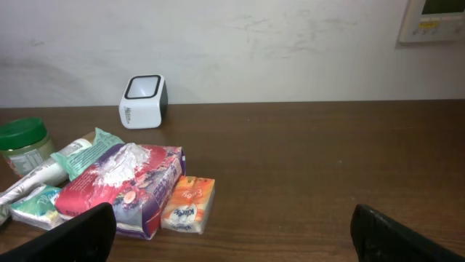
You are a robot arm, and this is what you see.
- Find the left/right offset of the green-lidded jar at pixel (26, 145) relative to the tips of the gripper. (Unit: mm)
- 322 mm to the left, roughly.
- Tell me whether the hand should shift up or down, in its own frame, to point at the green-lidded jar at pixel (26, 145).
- Go down.
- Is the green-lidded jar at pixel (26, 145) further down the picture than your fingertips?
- No.
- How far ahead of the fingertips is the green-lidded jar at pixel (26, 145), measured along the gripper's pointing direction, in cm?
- Roughly 24.9 cm.
